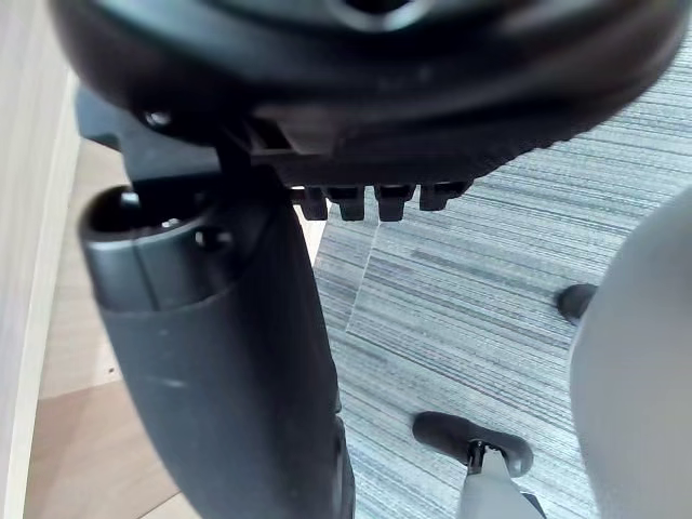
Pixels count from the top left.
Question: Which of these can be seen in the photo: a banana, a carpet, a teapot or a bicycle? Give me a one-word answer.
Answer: Carpet

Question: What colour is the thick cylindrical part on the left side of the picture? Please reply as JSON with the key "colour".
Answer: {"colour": "black"}

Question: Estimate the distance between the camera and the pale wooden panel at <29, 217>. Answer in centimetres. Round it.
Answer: Looks like 29 centimeters.

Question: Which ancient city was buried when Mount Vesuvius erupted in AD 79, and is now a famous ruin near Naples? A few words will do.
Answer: Pompeii, in Italy

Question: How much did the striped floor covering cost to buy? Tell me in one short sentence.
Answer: I can't tell its price from a photo.

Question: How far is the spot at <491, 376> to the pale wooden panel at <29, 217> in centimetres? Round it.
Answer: Straight line: 63 centimeters.

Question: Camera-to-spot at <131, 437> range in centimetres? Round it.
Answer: About 60 centimeters.

